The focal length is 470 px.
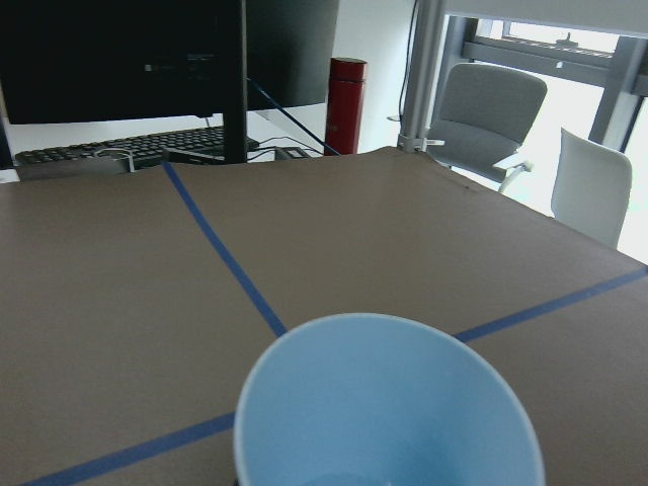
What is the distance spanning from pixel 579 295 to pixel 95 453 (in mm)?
409

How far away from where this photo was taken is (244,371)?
0.998 feet

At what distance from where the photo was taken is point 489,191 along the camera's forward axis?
65.6 cm

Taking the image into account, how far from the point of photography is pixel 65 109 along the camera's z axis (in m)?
0.615

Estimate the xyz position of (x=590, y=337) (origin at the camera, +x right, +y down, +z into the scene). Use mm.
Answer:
(215, 78, 376)

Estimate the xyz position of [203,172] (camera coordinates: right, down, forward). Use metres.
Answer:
(-0.159, -0.090, 0.611)

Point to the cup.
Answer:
[384, 404]

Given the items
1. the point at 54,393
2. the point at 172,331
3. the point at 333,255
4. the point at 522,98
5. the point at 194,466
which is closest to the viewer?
the point at 194,466

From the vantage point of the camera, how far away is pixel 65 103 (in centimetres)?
61.2

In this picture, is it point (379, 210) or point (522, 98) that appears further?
point (522, 98)

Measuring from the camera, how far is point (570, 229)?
1.854 ft

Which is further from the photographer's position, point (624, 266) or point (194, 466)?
point (624, 266)

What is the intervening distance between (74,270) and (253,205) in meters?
0.207

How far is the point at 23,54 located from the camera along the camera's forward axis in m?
0.561

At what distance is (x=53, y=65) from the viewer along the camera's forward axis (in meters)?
0.585

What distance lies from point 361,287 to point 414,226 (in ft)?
0.497

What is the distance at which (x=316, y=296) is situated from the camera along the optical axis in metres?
0.388

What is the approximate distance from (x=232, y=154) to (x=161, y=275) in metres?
0.357
